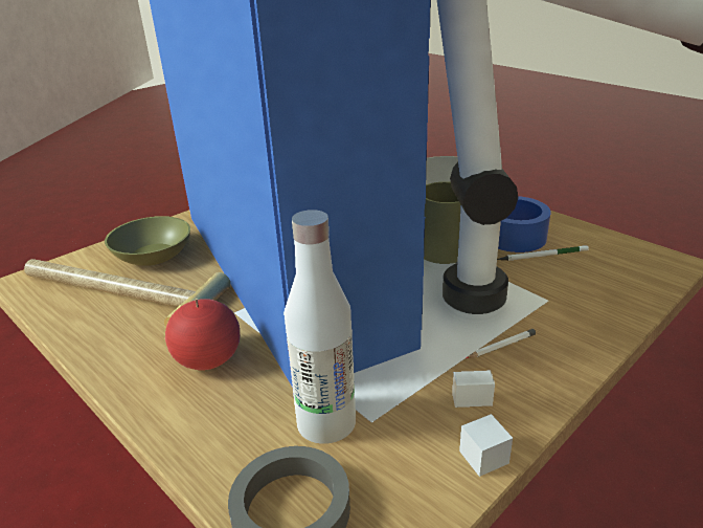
Query: State how much farther from the camera the bowl @ x=149, y=240 is than the hammer @ x=128, y=285. Report lengths in meters.
Result: 0.141 meters
Query: Camera-to-pencil @ x=502, y=344 range? Report lengths in meters.
Result: 0.695 meters
Query: The block @ x=485, y=444 and the spot at pixel x=439, y=170: which of them is farther from the lens?
Result: the spot at pixel x=439, y=170
Query: Compute the depth of the spot at pixel x=369, y=141 in camera coordinates. Report lengths in meters.
Result: 0.547 meters
Query: From the camera, how far is the spot at pixel x=36, y=258? Report lengths in meters.
Result: 2.623 meters
